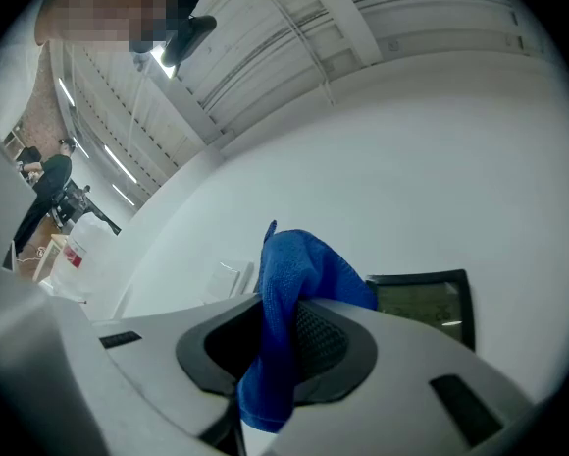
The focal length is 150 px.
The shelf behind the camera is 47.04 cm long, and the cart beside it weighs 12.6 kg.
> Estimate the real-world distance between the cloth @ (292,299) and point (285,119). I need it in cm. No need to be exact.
127 cm
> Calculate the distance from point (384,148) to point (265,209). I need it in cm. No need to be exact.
26 cm
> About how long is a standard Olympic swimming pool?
50 metres
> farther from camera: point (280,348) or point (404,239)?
Point (404,239)
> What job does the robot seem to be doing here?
Picking up or moving a cloth
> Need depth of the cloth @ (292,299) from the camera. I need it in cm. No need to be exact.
10 cm
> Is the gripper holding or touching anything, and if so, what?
A blue cloth
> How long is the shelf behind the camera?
47.04 cm
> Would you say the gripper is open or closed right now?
Closed on the item it holds
